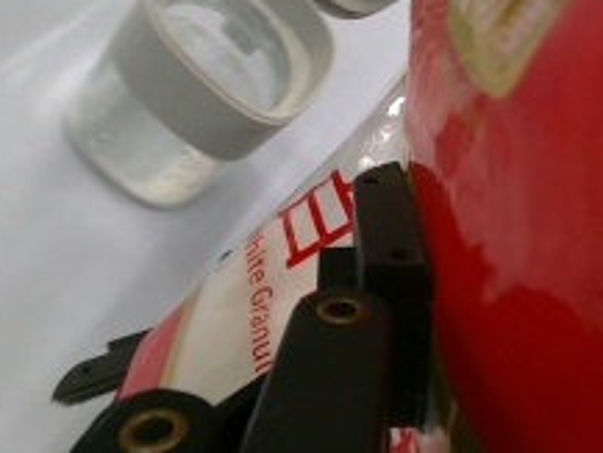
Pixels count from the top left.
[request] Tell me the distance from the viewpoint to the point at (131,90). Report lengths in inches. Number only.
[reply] 9.2
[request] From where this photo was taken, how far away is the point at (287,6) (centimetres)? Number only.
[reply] 26.2
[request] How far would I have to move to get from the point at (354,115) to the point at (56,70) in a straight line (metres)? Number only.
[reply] 0.187
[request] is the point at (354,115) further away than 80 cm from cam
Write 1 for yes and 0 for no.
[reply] 0
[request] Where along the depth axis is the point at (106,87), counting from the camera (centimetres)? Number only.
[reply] 24.7
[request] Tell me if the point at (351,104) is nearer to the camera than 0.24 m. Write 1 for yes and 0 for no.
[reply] 0
